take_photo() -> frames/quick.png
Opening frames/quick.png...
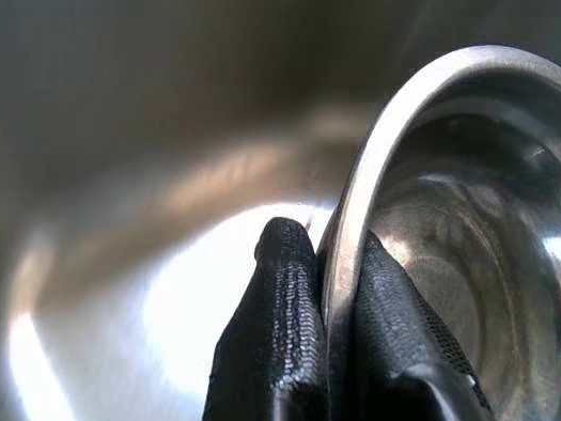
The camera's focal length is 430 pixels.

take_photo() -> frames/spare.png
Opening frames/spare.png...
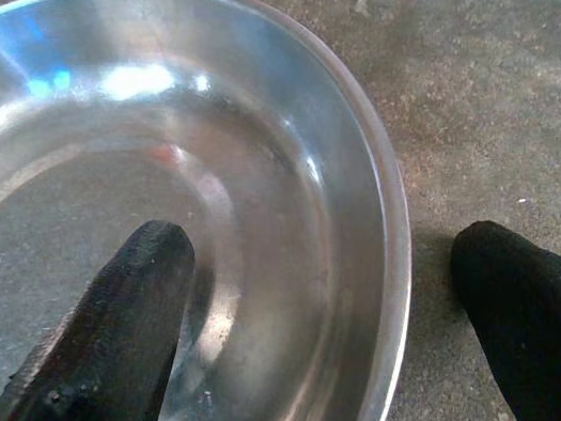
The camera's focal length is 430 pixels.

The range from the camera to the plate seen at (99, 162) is 135 millimeters.
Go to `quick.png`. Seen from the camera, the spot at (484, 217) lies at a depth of 154 millimeters.
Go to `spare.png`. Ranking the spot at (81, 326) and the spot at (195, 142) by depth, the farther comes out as the spot at (195, 142).
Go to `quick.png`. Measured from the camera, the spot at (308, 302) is 66 millimeters away.
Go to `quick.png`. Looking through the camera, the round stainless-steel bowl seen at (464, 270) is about 154 millimeters away.
